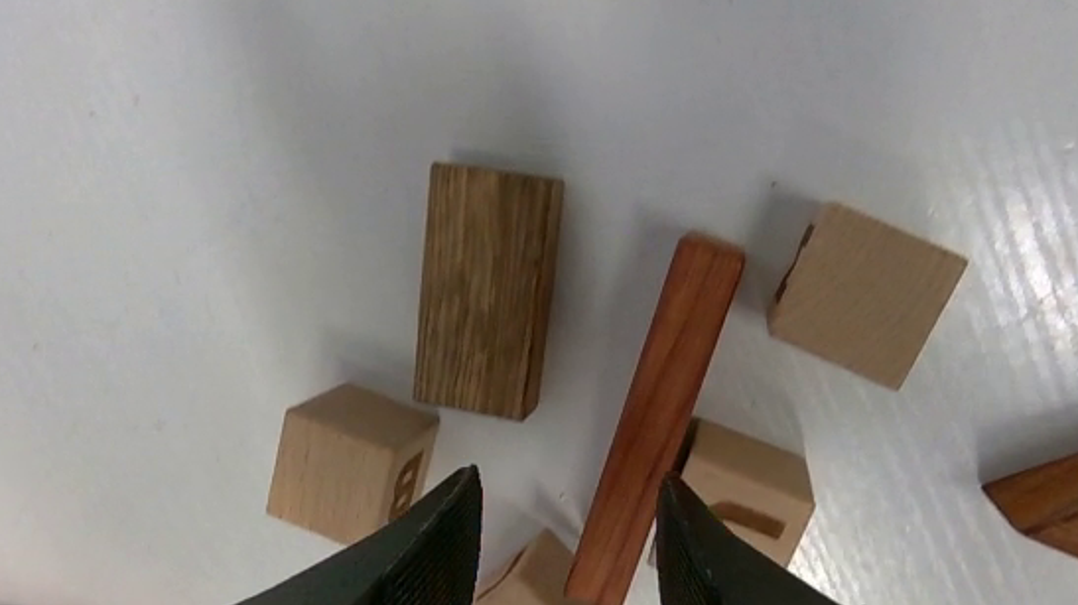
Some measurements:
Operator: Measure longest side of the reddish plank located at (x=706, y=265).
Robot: Roughly 0.089m.
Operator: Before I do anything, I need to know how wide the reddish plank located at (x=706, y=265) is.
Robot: 0.014m wide.
